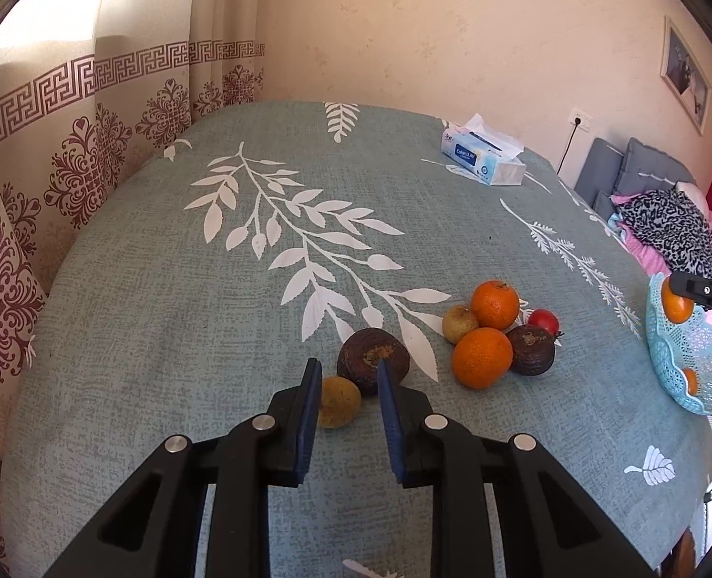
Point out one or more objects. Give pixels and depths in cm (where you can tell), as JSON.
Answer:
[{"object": "red fruit", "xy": [543, 320], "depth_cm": 19.7}, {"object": "tissue pack", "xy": [484, 156], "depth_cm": 37.7}, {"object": "dark brown fruit", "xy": [374, 361]}, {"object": "leaf-patterned grey-green tablecloth", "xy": [210, 335], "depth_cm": 16.6}, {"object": "basket", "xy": [686, 354]}, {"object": "small yellow-brown fruit", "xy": [338, 404], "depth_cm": 13.4}]

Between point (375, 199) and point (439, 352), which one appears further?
point (375, 199)

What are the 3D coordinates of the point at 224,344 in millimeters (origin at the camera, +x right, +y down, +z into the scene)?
(-80, 34, 165)

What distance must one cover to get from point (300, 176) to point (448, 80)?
105.7 cm

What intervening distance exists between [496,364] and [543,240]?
0.814 ft

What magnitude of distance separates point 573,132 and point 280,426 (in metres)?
1.774

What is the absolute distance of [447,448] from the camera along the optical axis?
0.208 feet

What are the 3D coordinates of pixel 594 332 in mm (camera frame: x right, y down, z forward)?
(242, 43, 223)

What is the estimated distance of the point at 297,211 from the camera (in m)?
0.271

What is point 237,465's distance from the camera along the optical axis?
56mm

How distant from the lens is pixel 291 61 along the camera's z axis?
33.29 inches

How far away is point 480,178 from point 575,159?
4.654 feet

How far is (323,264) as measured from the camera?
228 mm

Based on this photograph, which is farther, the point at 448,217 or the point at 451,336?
the point at 448,217

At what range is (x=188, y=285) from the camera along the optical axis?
0.611 feet

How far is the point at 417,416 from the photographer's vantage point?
3.18 inches

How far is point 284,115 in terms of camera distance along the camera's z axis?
444mm

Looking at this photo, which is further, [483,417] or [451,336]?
[451,336]
